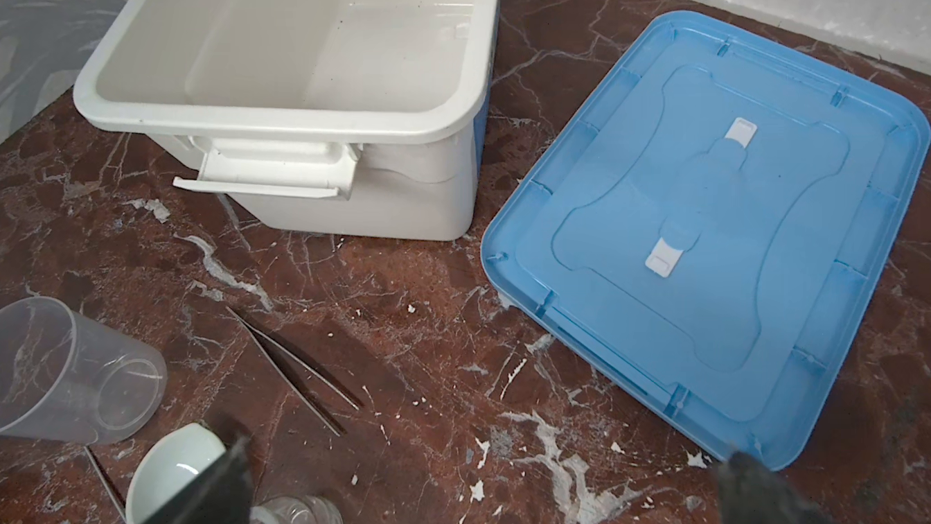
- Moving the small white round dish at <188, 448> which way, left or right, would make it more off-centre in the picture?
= left
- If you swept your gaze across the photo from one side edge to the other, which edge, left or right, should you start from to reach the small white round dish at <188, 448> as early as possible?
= left
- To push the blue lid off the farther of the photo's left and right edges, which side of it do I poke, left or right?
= right
